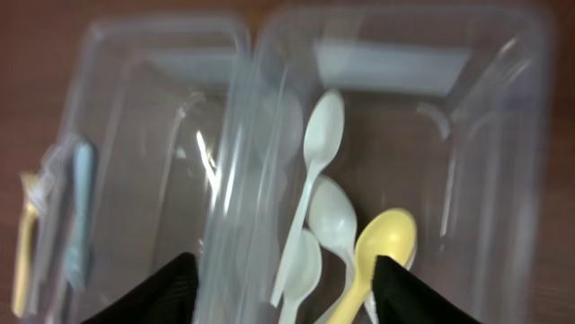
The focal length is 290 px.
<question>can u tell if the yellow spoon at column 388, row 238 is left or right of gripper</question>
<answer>right</answer>
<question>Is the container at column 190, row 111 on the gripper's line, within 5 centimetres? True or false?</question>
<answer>false</answer>
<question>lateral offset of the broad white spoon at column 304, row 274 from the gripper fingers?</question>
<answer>right 1.4 centimetres</answer>
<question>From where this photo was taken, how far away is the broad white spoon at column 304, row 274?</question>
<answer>~22.2 centimetres</answer>
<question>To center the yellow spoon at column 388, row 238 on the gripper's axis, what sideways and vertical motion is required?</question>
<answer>right 6.7 centimetres, down 5.3 centimetres</answer>
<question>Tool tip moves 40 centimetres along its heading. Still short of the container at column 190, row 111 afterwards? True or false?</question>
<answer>false</answer>
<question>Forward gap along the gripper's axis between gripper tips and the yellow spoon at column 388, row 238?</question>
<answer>~8.0 centimetres</answer>
